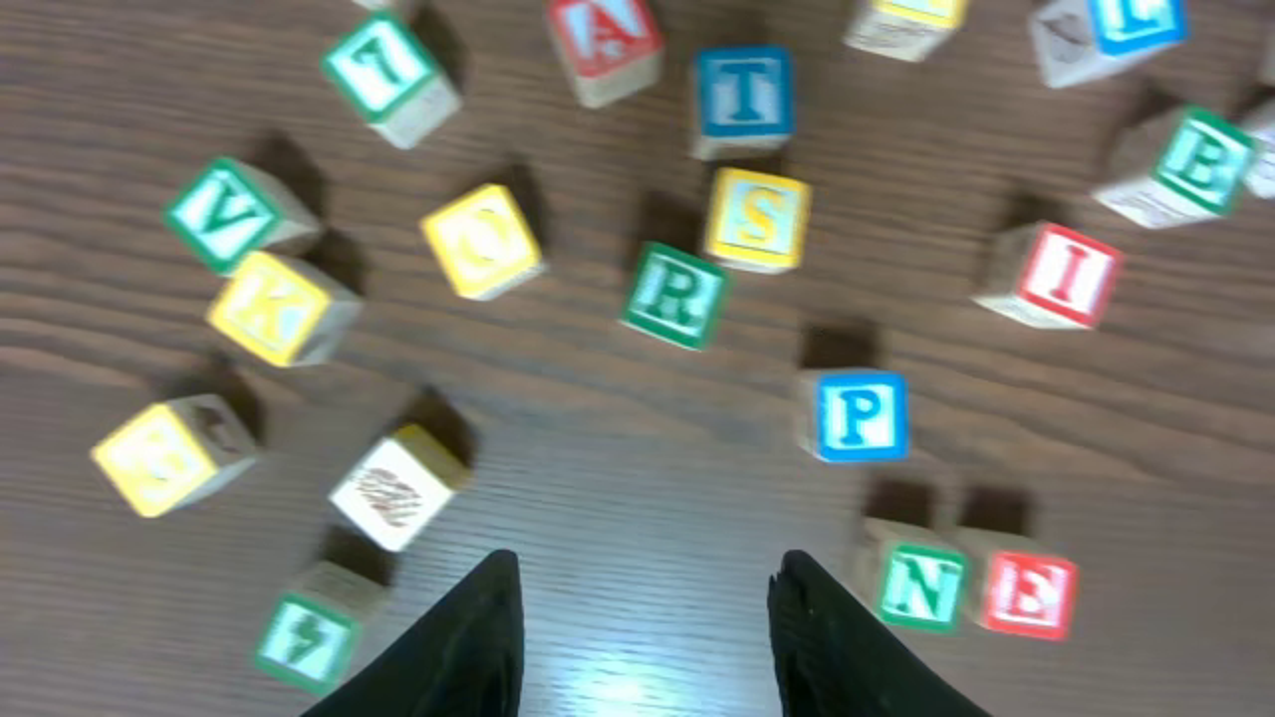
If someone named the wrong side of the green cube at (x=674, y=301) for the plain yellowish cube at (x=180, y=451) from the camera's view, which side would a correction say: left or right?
Left

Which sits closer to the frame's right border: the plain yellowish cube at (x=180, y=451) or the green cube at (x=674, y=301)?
The green cube

